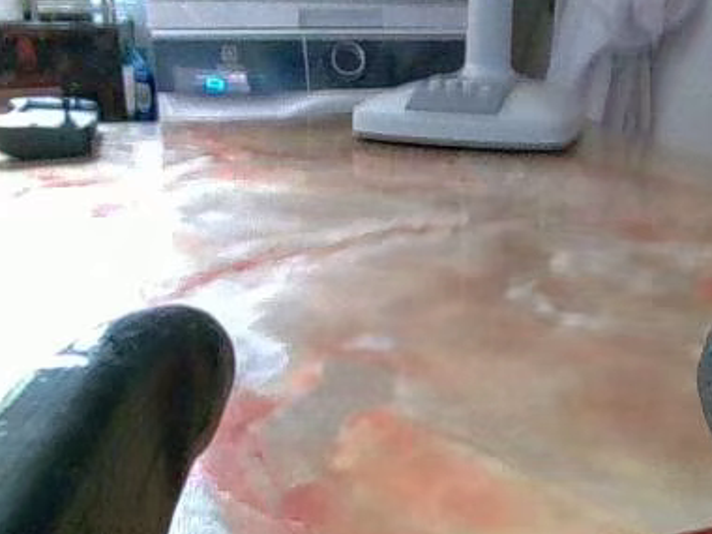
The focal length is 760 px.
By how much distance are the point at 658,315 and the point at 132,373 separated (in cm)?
30.7

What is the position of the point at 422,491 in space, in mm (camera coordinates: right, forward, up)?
(19, 216, -65)

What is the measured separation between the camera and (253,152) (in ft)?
2.489

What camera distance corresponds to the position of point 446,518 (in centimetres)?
20.3

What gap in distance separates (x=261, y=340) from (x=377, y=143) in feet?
1.695

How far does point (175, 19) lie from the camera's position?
1085mm

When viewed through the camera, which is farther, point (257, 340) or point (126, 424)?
point (257, 340)

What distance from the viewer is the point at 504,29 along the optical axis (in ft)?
2.792

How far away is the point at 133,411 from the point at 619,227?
17.82 inches

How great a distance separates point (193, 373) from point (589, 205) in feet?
1.589

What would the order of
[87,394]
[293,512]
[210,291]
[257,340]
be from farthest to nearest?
[210,291] → [257,340] → [293,512] → [87,394]

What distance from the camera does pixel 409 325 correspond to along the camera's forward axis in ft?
1.085

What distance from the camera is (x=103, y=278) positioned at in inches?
15.82

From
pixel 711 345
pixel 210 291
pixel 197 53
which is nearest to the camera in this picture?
pixel 711 345

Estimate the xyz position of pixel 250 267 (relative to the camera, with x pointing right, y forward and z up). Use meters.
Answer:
(-0.056, 0.412, -0.001)

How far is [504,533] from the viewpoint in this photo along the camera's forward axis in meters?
0.197

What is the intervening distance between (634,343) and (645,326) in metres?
0.021

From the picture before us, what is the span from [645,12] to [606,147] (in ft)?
0.851

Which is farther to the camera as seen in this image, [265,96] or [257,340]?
[265,96]

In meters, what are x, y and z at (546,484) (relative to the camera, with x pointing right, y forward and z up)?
(0.056, 0.217, -0.064)

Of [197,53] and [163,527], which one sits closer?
[163,527]

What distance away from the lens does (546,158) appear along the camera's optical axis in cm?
74.3

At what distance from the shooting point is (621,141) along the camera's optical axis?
832mm
